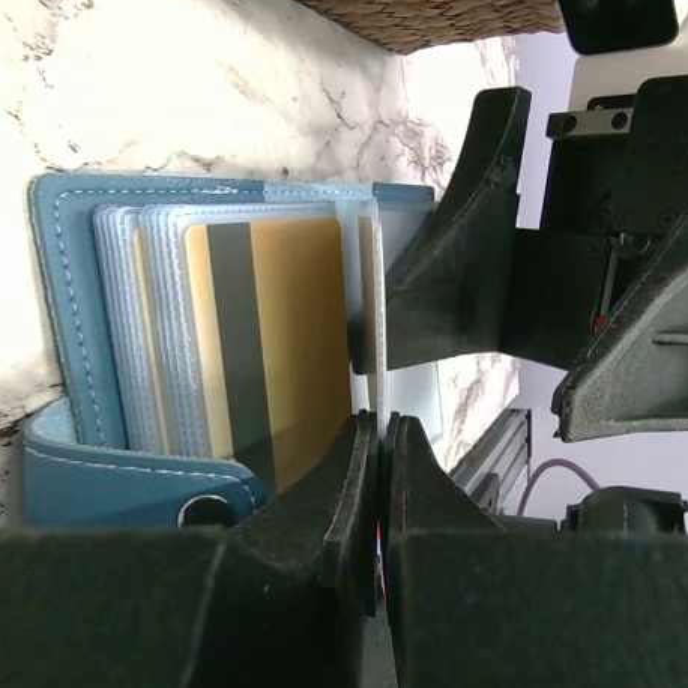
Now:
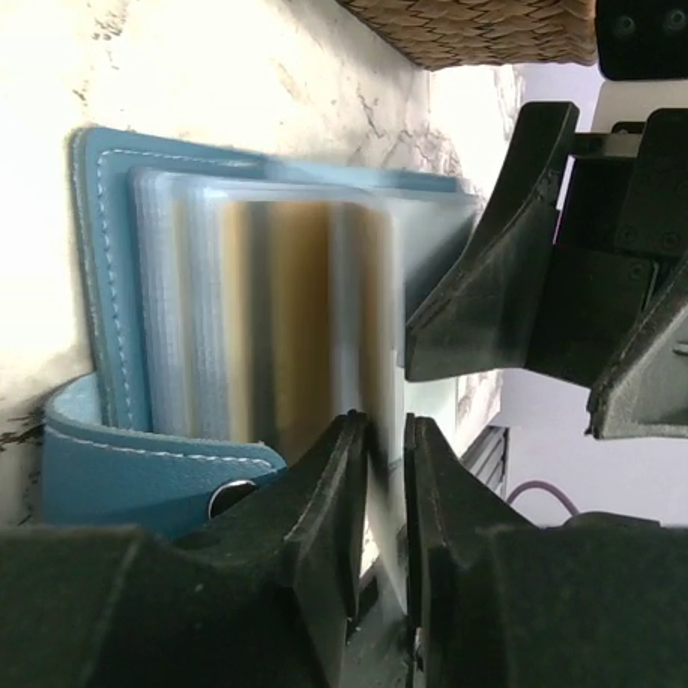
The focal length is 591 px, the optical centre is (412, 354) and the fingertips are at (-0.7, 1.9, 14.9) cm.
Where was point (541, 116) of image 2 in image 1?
[492, 103]
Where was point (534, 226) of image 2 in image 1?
[487, 214]
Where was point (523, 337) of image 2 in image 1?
[491, 322]
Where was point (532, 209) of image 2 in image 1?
[483, 197]
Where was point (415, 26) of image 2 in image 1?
[373, 12]
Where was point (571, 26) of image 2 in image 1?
out of view
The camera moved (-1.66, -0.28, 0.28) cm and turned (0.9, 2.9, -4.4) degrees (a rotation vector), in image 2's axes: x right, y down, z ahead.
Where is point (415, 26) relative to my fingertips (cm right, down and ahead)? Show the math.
Same point in image 1: (373, 12)
Lens distortion: small
With the camera's turn undone = (373, 12) rotated by (-0.9, -2.9, 4.4) degrees = (369, 20)
Shift in x = 369 - 415 = -46 px
Pixels from centre = 369 - 412 = -43 px
Depth = (focal length * move right - pixels from centre * move ahead) / shift = (591 * (-1.66) - (-43) * 0.28) / (-46) = (-981.06 - (-12.04)) / (-46) = -969.02 / (-46) = 21.1 cm
Right of the camera = (x - centre x) * depth / focal length = (415 - 412) * 21.1 / 591 = 0.1 cm
Down from the camera = (y - centre y) * depth / focal length = (26 - 354) * 21.1 / 591 = -11.7 cm
Offset = (right, down, depth) - fingertips = (0.1, -11.7, 21.1) - (-0.7, 1.9, 14.9) = (0.8, -13.6, 6.2) cm
Is that point where the fingertips would close? no
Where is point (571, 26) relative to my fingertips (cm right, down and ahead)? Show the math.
Same point in image 1: out of view, so can't triangulate
Depth ~ 20.6 cm
Right of the camera ~ 5.6 cm
Down from the camera ~ -11.6 cm
Offset = (right, down, depth) - fingertips = (5.6, -11.6, 20.6) - (-0.7, 1.9, 14.9) = (6.3, -13.5, 5.7) cm
Is that point where the fingertips would close? no
